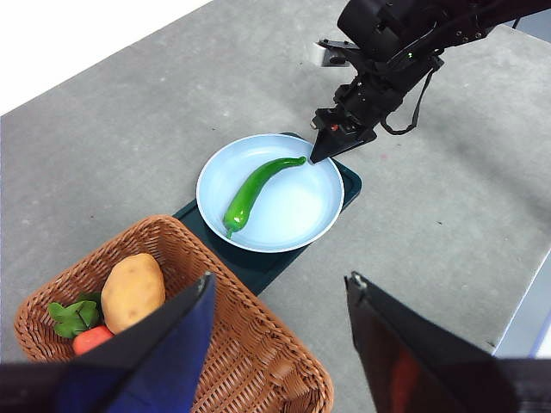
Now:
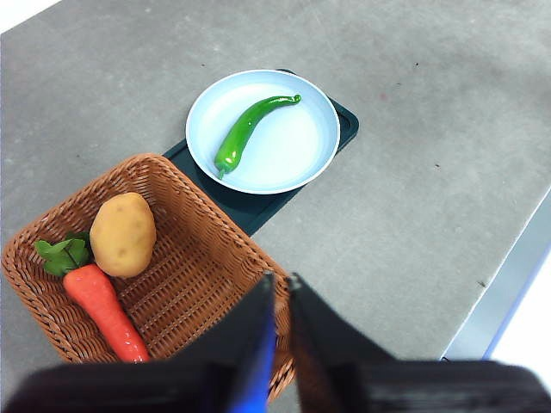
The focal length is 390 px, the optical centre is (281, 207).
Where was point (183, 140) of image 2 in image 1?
[194, 200]
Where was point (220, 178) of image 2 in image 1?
[229, 237]
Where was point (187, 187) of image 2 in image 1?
[196, 247]
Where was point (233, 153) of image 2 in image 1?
[241, 213]
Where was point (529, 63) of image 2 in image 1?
[523, 123]
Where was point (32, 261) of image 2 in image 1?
[43, 322]
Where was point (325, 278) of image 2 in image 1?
[333, 338]
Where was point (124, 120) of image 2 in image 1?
[137, 181]
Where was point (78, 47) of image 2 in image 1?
[97, 114]
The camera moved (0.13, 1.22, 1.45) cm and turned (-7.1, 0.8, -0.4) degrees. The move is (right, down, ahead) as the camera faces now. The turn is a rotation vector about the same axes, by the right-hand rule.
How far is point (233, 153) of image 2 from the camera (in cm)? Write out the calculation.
Match in image 1: (241, 213)
Lens distortion: small
Corrected for the turn = (241, 213) rotated by (7.1, -0.8, 0.4) degrees = (235, 164)
Shift in y = 164 − 153 = 11 px
Pixels from centre = 164 − 207 = -43 px
Depth = (focal length × move down − pixels from centre × move ahead) / shift = (390 × 1.22 − (-43) × 1.45) / 11 = (475.8 − (-62.35)) / 11 = 538.15 / 11 = 48.9 cm
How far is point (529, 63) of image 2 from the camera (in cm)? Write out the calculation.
Match in image 1: (523, 123)
Lens distortion: small
Corrected for the turn = (523, 123) rotated by (7.1, -0.8, 0.4) degrees = (525, 74)
Shift in y = 74 − 63 = 11 px
Pixels from centre = 74 − 207 = -133 px
Depth = (focal length × move down − pixels from centre × move ahead) / shift = (390 × 1.22 − (-133) × 1.45) / 11 = (475.8 − (-192.85)) / 11 = 668.65 / 11 = 60.8 cm
